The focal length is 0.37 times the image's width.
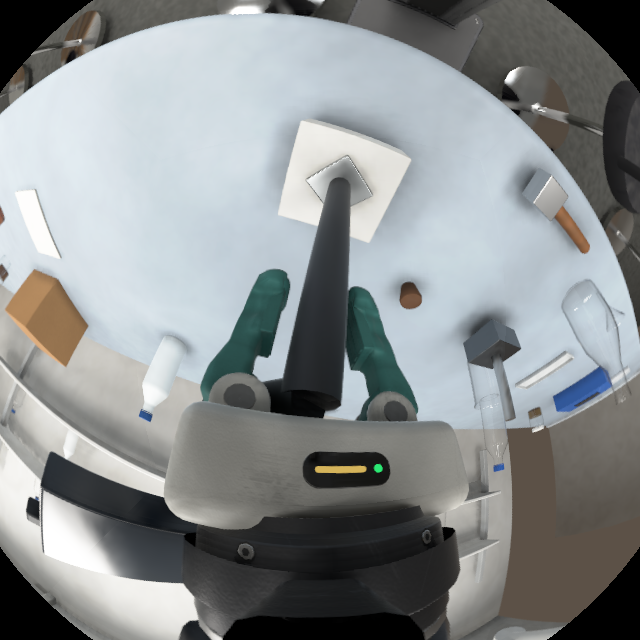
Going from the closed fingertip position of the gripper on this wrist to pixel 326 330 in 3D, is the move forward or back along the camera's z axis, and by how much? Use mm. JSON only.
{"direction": "back", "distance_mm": 37}

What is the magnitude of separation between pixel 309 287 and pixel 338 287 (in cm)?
1.3

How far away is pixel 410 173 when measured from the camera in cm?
23.5

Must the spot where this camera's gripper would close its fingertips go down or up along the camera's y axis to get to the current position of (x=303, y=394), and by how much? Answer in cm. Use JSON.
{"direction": "down", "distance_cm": 3.6}

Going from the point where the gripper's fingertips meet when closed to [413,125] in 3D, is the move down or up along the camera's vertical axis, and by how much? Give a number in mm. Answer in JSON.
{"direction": "up", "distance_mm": 206}

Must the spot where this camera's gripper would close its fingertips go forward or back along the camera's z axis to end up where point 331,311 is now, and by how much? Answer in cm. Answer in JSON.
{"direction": "back", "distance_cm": 3.1}

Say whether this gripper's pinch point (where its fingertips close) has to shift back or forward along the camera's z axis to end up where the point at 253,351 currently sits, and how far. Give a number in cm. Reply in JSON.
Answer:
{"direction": "back", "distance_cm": 4.3}

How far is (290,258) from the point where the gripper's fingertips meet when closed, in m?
0.259

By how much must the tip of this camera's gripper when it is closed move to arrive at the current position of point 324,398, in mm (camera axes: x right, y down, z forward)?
(4, 38, -48)

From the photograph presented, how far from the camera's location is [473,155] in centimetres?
19.5

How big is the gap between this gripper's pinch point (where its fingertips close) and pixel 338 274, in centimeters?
2.1

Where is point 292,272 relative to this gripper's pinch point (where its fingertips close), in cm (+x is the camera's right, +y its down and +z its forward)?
(-4.3, -6.7, 26.3)

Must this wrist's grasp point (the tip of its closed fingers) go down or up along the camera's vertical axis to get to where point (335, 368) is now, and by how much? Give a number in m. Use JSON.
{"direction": "down", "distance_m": 0.028}

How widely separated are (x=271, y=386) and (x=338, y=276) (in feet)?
0.185

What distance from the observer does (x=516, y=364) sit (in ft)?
1.761

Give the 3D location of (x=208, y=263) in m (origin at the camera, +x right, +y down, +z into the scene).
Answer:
(-0.201, -0.102, 0.385)

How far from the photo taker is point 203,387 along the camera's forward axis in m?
0.063

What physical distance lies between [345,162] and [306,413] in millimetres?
211

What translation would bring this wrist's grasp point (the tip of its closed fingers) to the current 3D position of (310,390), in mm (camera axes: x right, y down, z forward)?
(0, 34, -52)

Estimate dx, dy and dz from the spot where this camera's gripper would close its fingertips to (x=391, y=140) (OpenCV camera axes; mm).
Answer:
(85, -193, 85)
